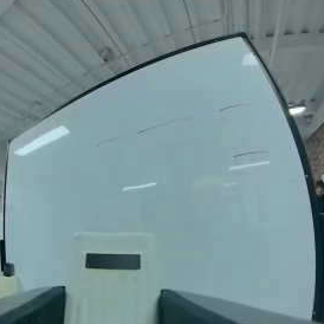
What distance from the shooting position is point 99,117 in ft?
2.00

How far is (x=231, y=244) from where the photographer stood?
0.38 meters

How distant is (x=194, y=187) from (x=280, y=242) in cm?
23.9

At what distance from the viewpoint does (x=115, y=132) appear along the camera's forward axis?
1.867 ft

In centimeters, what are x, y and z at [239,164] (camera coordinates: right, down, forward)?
(18.7, 0.3, 43.7)

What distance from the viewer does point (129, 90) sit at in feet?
2.00

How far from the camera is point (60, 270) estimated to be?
465 millimetres

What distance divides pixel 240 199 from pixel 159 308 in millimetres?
373

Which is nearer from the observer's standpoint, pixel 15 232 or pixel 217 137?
pixel 217 137

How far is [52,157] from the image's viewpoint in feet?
2.05

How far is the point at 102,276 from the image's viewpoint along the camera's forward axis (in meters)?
0.09

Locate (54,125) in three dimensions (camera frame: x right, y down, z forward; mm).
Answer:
(-440, -171, 677)

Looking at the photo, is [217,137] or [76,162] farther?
[76,162]

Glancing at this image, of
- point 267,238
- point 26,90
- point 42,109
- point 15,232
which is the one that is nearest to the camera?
point 267,238

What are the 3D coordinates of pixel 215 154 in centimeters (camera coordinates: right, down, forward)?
(13.5, -2.1, 46.1)

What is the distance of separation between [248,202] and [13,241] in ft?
3.00

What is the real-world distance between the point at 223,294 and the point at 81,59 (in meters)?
2.03

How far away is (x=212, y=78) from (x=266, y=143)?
0.24m

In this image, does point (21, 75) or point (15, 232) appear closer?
point (15, 232)

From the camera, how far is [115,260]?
0.315 feet

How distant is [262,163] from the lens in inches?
16.69

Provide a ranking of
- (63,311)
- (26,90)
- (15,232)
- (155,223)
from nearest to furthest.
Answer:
(63,311)
(155,223)
(15,232)
(26,90)

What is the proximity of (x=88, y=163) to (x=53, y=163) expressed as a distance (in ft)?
0.59
